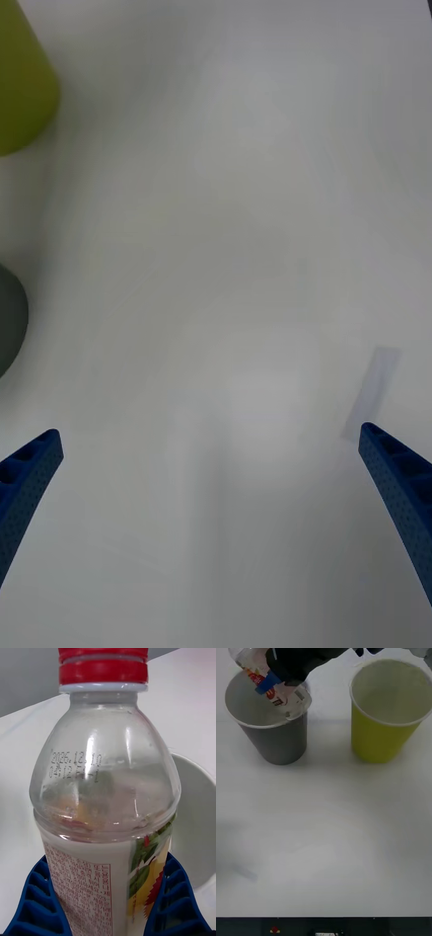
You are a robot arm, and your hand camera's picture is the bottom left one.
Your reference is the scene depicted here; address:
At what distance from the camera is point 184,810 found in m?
0.313

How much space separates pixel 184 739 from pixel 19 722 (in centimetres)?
57.6

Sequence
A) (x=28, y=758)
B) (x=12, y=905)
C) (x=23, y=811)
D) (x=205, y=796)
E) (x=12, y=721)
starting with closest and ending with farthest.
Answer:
1. (x=205, y=796)
2. (x=12, y=905)
3. (x=23, y=811)
4. (x=28, y=758)
5. (x=12, y=721)

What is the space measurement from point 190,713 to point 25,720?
22.67 inches

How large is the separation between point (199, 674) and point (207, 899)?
28.66 inches

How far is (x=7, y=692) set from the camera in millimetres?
635

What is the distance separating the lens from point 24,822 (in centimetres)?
49.0

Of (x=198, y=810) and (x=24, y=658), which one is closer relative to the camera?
(x=198, y=810)

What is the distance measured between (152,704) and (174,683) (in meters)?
0.134

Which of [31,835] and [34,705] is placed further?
[34,705]

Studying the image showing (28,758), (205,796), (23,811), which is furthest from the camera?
(28,758)

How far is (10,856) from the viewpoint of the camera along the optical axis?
0.455 metres

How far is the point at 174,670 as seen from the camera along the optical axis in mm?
665

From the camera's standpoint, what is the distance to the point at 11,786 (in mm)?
539

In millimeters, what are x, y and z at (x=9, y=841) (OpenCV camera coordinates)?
(-258, 129, 471)

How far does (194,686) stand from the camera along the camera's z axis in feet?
2.045

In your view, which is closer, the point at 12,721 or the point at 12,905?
the point at 12,905

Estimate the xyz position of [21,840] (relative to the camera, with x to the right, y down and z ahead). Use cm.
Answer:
(-22.8, 12.7, 46.9)

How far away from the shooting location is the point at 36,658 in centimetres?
61.1

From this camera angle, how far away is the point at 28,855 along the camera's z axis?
1.485 ft

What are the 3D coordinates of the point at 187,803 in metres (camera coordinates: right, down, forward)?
(0.138, 0.018, 0.300)

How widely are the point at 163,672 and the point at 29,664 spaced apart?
49.1 cm

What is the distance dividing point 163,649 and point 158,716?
1.416 ft
